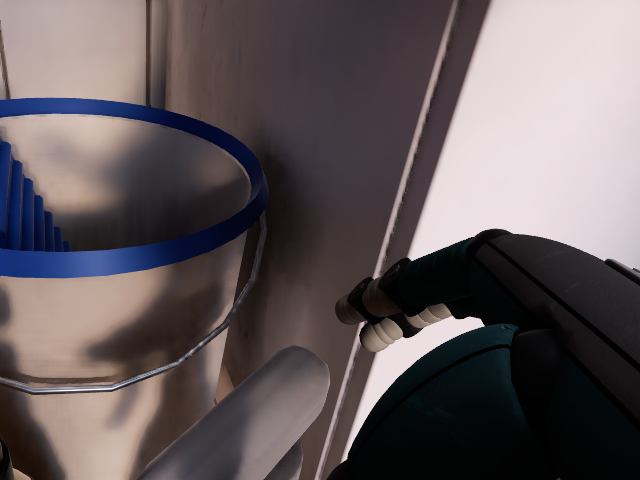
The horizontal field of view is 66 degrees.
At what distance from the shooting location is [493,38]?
18.1 centimetres

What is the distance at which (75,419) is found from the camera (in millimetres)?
276

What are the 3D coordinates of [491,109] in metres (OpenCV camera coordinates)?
(0.069, -0.053, 0.200)

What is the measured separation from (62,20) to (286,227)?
448 millimetres

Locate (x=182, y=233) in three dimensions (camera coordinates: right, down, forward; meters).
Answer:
(-0.115, -0.005, 0.414)

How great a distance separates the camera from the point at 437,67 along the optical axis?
7.82 inches

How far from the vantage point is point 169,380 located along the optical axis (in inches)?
11.63

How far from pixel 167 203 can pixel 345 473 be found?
0.352m

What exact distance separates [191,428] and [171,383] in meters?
0.162

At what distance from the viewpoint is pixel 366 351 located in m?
0.267

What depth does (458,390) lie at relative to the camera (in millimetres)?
74

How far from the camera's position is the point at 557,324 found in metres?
0.074

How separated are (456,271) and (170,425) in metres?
0.264

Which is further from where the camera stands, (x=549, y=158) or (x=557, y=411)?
(x=549, y=158)

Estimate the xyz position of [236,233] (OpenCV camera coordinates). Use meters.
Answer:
(-0.044, -0.003, 0.263)

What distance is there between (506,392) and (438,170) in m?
0.146

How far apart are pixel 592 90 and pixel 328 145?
0.132 metres

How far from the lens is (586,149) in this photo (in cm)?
24.0

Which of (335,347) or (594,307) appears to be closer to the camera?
(594,307)

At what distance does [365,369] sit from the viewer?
269mm

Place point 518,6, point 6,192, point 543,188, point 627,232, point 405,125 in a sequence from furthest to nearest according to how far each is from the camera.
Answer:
point 627,232 → point 6,192 → point 543,188 → point 405,125 → point 518,6

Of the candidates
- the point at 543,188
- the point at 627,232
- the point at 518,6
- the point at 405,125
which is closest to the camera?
the point at 518,6

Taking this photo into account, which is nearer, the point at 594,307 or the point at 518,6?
the point at 594,307
